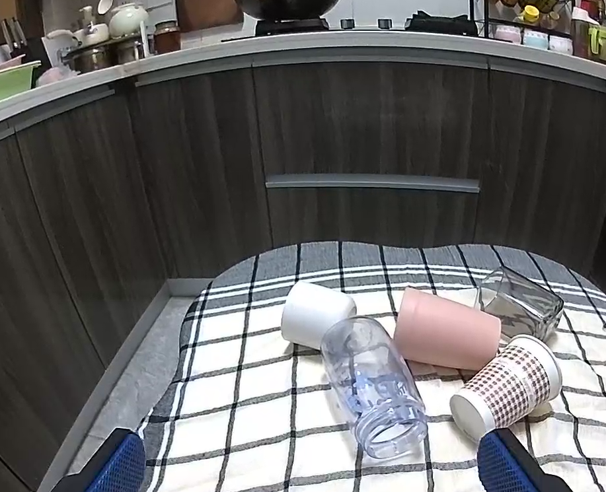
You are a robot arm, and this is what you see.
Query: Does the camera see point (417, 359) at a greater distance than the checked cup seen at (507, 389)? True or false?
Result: true
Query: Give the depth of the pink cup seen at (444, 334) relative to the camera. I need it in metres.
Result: approximately 0.370 metres
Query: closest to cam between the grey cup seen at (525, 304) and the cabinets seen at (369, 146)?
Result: the grey cup
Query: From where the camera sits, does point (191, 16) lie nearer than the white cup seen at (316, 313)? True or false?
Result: false
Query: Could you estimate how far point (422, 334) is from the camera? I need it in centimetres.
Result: approximately 37.3 centimetres
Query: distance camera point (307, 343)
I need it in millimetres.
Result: approximately 416 millimetres
